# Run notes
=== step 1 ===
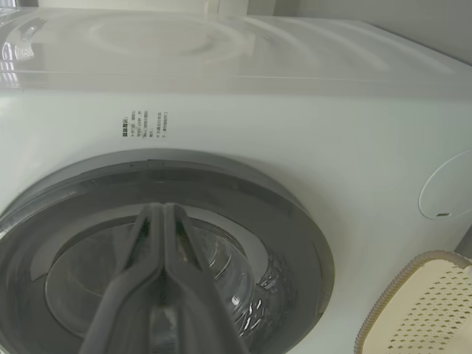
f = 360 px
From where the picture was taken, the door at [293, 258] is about 17.6 inches away.
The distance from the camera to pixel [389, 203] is 19.7 inches.
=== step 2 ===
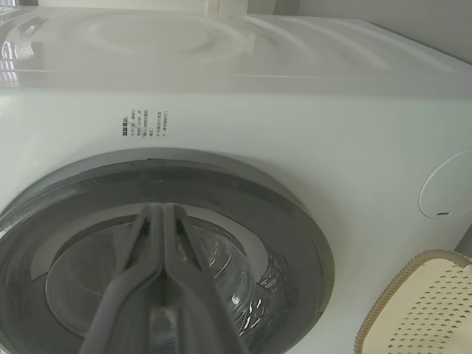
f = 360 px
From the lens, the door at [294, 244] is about 17.0 inches away.
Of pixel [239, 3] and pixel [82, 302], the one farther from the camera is pixel [239, 3].
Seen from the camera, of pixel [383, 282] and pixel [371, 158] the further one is pixel [383, 282].
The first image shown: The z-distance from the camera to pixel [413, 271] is 19.8 inches.
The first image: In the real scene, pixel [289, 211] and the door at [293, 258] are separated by 2.9 inches, point to point.
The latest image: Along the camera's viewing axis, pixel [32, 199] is 13.2 inches out.
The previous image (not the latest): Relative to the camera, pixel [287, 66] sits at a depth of 17.7 inches.
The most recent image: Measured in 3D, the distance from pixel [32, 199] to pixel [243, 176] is 8.6 inches.
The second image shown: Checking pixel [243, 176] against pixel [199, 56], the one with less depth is pixel [243, 176].
